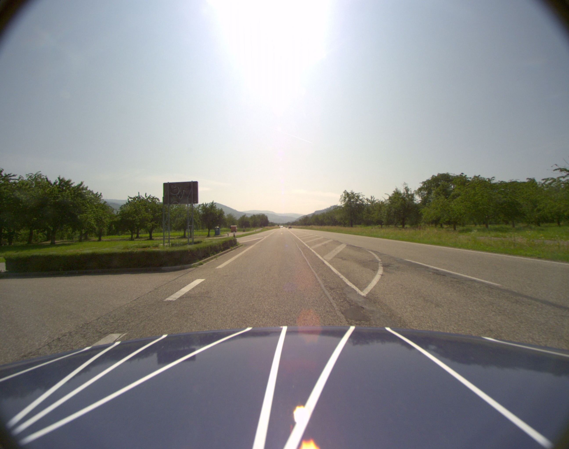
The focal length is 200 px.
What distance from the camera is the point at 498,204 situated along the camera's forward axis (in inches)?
912

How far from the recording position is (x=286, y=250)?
13.5m

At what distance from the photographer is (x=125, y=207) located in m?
34.4

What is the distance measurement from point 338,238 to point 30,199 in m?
34.8

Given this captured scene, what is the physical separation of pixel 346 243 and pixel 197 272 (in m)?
12.3

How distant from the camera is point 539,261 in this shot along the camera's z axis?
7.29 metres

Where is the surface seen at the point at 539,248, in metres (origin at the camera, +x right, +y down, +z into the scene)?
(11.31, 0.96, 8.91)

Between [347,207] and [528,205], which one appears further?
[347,207]

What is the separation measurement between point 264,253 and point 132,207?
3046cm

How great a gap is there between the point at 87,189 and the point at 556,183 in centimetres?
4664

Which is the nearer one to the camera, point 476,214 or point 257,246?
point 257,246

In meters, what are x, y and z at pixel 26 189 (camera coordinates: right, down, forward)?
(-29.26, -4.24, 22.56)

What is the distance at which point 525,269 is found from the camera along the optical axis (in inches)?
256

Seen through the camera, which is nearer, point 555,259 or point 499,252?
point 555,259

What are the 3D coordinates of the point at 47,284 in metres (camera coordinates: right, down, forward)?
(-7.98, 1.92, 6.68)

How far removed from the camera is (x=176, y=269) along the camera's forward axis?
7.65m

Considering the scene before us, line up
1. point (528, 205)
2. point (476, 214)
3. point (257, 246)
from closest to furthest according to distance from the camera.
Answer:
point (257, 246) < point (476, 214) < point (528, 205)

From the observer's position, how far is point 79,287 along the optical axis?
605 cm

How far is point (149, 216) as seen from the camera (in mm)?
32670

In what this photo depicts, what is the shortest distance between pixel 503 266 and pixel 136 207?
4021 centimetres

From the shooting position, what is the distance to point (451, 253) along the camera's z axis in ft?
32.0

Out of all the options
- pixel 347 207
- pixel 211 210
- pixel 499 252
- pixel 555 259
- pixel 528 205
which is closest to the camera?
pixel 555 259

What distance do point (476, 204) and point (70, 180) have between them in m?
48.0
